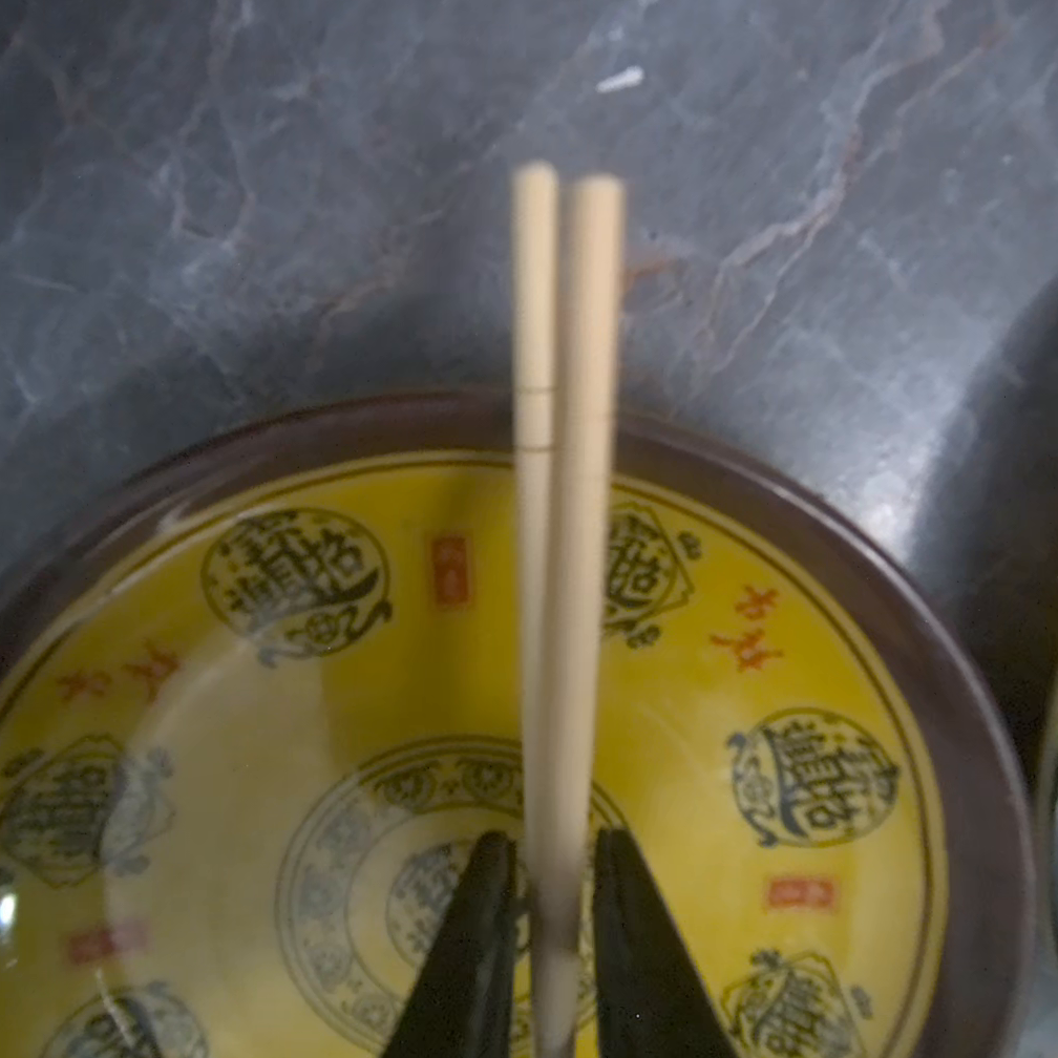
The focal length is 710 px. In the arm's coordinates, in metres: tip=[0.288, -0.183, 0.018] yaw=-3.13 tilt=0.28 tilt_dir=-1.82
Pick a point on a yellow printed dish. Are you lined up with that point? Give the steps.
Yellow printed dish: at (206, 774)
Going straight down, the gripper lands at: (553, 859)
Gap right in the image ≈ -0.047 m
Gap up in the image ≈ 0.010 m
Image right, in the arm's axes = (cos(yaw), sin(yaw)) = (cos(-3.13), sin(-3.13)) = (-1.000, -0.012)
Image up, in the arm's axes = (-sin(yaw), cos(yaw)) = (0.012, -1.000)
Move = gap right * image right + gap up * image up = -0.047 * (-1.000, -0.012) + 0.010 * (0.012, -1.000) = (0.047, -0.009) m
New position = tip + move = (0.288, -0.183) + (0.047, -0.009) = (0.335, -0.192) m
Length of the move = sqrt(0.047^2 + (-0.009)^2) = 0.048 m
Lined up (within 0.02 m)? 0.048 >= 0.02, so no
